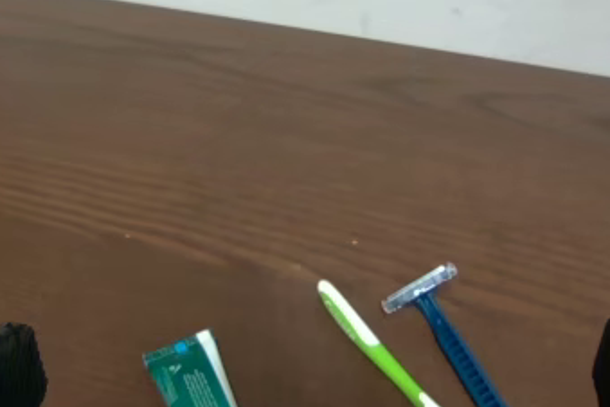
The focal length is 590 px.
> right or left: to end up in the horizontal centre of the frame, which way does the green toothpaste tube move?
Right.
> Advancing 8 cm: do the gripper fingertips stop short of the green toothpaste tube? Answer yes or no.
Yes.
